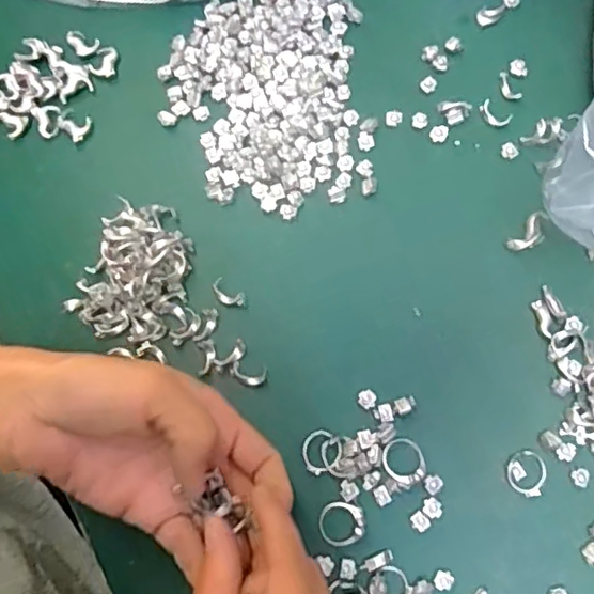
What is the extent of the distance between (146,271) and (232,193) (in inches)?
2.59

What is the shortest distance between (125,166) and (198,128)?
0.154 ft

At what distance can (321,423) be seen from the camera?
1.098 feet

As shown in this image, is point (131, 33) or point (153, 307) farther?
point (131, 33)

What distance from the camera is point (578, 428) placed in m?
0.33

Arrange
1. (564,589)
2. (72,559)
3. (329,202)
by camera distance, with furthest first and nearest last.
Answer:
1. (72,559)
2. (329,202)
3. (564,589)

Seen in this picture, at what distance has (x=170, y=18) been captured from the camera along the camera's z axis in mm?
398

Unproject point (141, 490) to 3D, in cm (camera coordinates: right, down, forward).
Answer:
(-6.8, 8.6, 28.7)

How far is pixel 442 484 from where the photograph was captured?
0.32 meters

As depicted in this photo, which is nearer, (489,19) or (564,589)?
(564,589)

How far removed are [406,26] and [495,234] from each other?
141 mm

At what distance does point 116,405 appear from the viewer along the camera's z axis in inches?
10.40

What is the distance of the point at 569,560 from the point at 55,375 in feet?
0.84

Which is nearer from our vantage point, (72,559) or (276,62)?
(276,62)

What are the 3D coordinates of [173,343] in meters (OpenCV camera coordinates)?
(-0.065, 0.025, 0.347)

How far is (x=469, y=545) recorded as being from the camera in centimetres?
31.5

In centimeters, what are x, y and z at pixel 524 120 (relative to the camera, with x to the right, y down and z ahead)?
(13.2, -10.2, 37.0)

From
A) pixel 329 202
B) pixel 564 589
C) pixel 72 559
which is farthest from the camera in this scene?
pixel 72 559

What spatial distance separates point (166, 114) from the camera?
0.38 m

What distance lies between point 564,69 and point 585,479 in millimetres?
233

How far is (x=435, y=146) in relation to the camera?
1.217 ft

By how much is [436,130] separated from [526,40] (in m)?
0.08

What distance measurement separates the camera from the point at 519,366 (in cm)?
33.5
